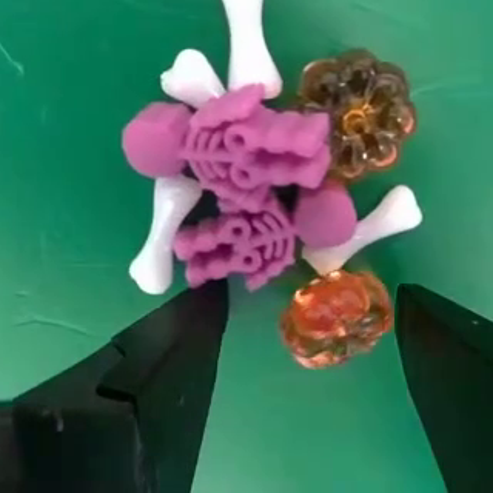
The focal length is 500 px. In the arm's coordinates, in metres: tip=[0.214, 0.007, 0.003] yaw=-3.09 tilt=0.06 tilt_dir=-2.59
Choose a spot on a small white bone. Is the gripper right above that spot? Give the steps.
Small white bone: at (393, 217)
Spot straight below the gripper: (315, 302)
Error right in the image ~ 0.014 m
Error up in the image ~ 0.020 m
Image right, in the arm's axes = (cos(yaw), sin(yaw)) = (cos(-3.09), sin(-3.09)) = (-0.999, -0.052)
Image up, in the arm's axes = (-sin(yaw), cos(yaw)) = (0.052, -0.999)
Move = error right * image right + error up * image up = 0.014 * (-0.999, -0.052) + 0.020 * (0.052, -0.999) = (-0.013, -0.021) m
New position = tip + move = (0.214, 0.007) + (-0.013, -0.021) = (0.201, -0.014) m
Length of the move = sqrt((-0.013)**2 + (-0.021)**2) = 0.025 m
Lined up (within 0.02 m)? 0.025 >= 0.02, so no
